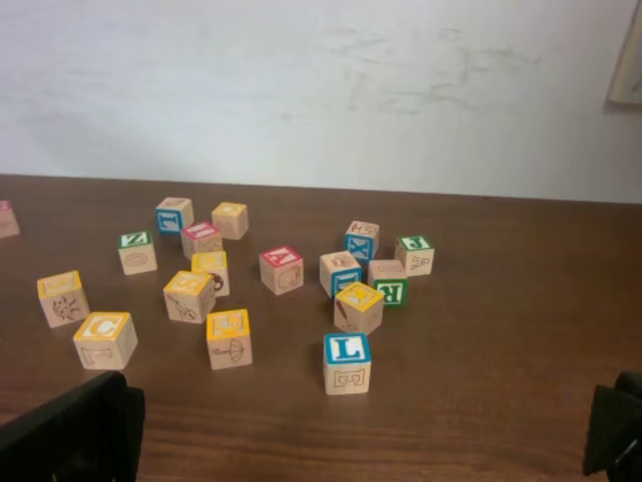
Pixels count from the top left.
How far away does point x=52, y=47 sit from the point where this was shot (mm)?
569 millimetres
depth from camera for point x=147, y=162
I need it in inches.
25.3 inches
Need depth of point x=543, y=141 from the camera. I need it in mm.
582 millimetres
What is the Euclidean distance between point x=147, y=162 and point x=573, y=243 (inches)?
23.0 inches
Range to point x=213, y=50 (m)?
0.556 metres
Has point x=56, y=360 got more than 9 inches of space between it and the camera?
yes
